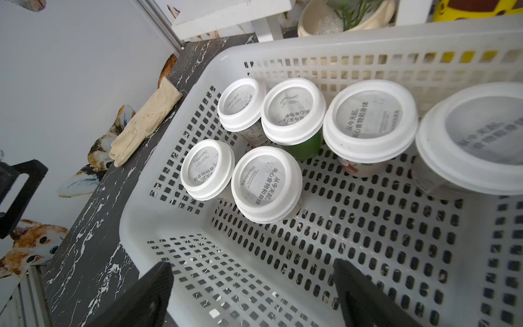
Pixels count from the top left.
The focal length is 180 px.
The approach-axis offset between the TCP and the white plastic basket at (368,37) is 5.2 inches.
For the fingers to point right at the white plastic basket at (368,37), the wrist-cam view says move up.
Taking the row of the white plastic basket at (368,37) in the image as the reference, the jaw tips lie below it.
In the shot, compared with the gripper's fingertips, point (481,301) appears lower.
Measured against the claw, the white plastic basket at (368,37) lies right.
